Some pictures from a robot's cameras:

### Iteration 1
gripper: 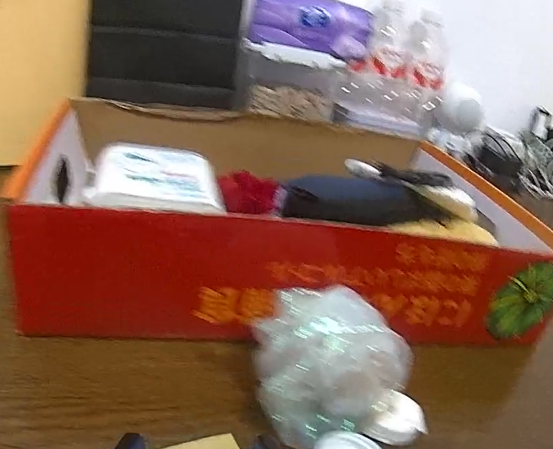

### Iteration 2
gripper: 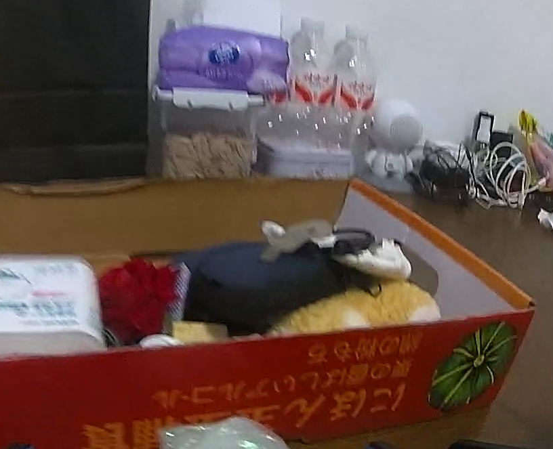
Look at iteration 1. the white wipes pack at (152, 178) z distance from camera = 9.3 inches
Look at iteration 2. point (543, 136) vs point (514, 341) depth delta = 23.4 inches
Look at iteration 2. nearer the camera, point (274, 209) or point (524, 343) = point (524, 343)
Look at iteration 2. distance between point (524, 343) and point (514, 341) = 5.0 inches
